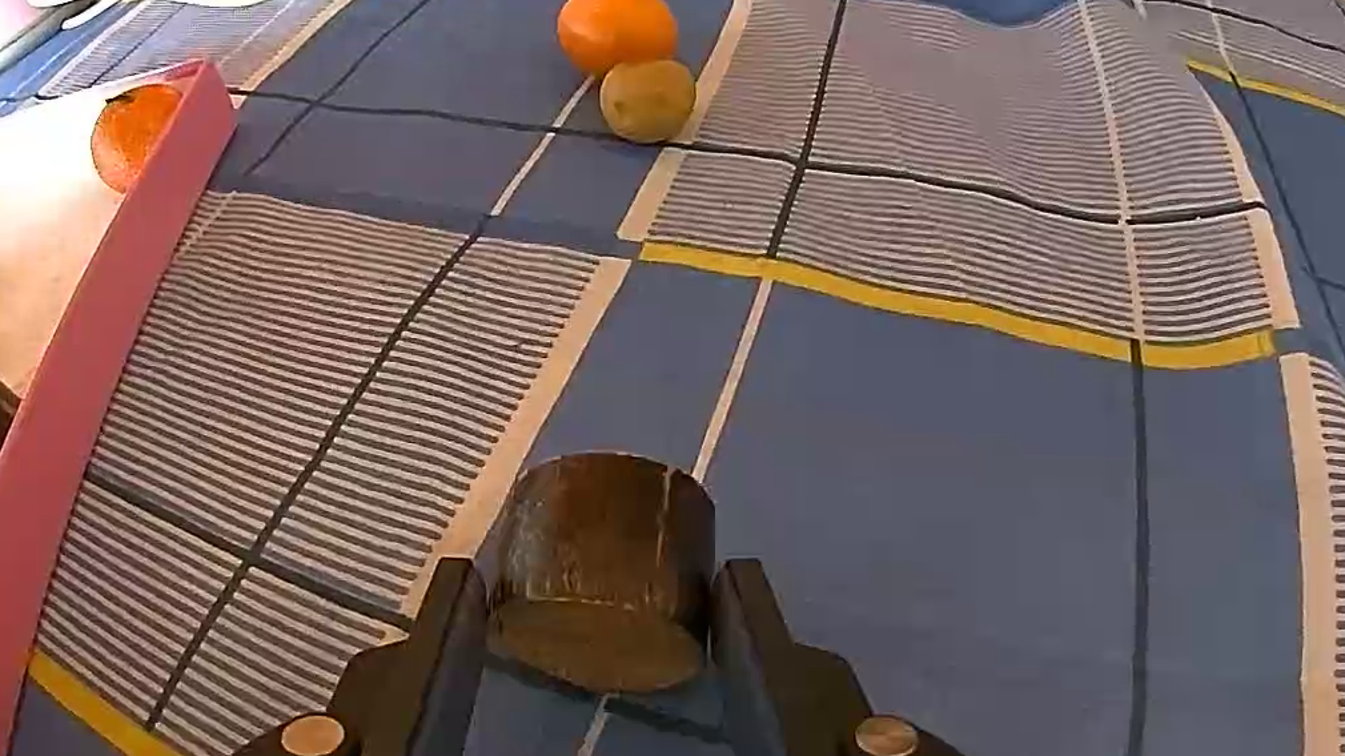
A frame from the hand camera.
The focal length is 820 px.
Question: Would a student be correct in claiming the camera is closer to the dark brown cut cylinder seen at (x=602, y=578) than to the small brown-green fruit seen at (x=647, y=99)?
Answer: yes

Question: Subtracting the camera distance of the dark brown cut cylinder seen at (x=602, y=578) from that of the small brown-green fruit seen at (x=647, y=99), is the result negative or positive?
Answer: positive

